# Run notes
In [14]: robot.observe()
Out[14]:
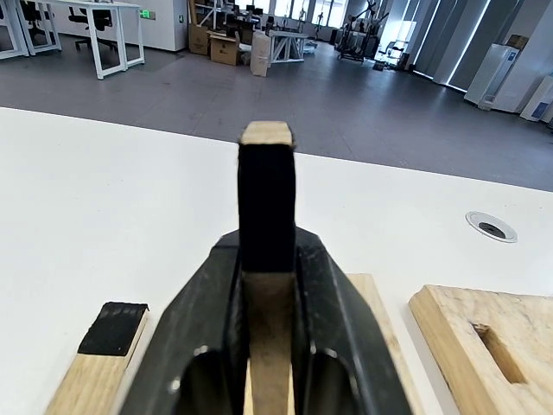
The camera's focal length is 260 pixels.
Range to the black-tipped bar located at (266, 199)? 59 mm
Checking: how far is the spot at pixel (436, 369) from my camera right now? 170 mm
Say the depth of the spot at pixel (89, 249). 205 mm
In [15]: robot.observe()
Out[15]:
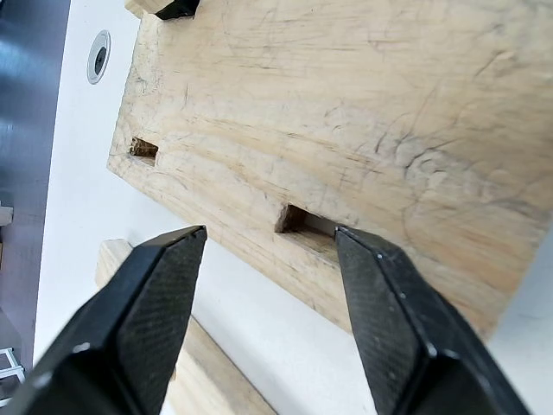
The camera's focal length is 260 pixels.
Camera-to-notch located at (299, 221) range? 116 mm
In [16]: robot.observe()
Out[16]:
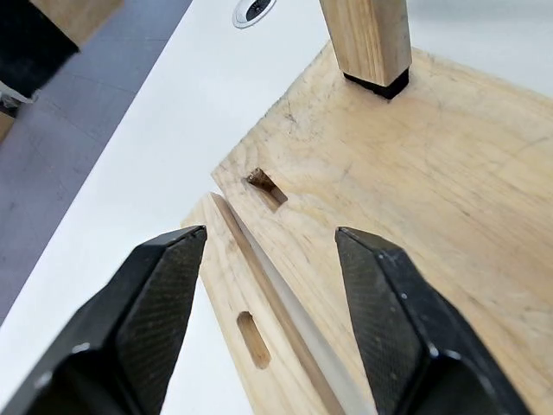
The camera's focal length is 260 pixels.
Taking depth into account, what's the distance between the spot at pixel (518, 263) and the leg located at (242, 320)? 146 mm
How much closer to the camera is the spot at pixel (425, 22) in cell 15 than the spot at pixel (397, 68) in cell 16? 65 mm
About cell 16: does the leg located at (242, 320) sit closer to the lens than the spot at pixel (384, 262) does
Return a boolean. false
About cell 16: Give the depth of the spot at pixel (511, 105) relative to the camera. 116 mm
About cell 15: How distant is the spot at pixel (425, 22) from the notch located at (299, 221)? 79 mm
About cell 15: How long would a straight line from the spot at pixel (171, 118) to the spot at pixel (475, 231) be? 157 mm
